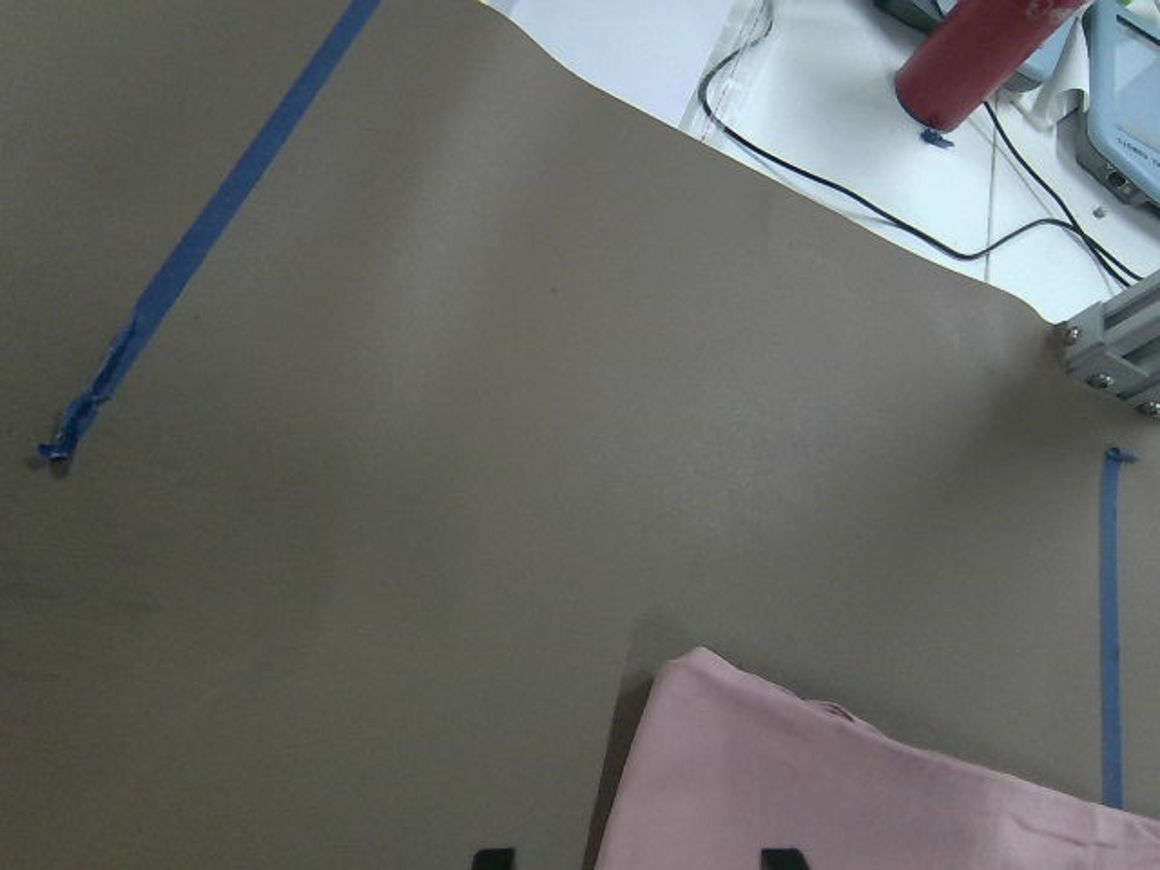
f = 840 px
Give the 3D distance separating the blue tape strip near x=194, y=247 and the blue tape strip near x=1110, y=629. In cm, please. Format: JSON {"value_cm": 40.0}
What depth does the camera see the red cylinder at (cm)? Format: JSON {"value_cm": 59.1}
